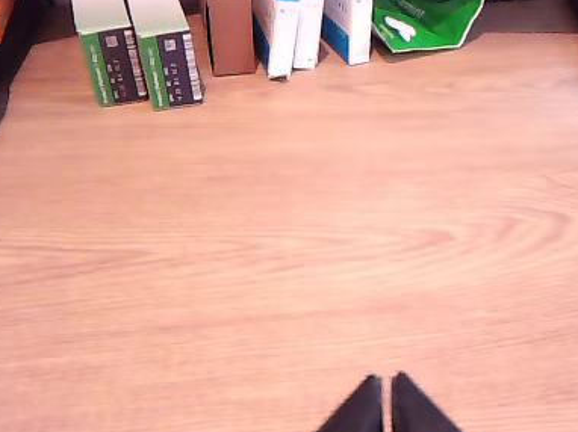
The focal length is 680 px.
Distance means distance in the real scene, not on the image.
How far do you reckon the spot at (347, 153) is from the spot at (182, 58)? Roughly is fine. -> 120 mm
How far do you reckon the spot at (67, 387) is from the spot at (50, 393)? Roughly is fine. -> 6 mm
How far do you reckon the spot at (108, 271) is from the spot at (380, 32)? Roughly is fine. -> 277 mm
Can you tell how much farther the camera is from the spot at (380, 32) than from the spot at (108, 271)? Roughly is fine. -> 169 mm
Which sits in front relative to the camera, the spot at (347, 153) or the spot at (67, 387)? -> The spot at (67, 387)
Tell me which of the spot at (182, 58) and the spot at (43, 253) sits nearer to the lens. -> The spot at (43, 253)
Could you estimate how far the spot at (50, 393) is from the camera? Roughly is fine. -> 278 mm
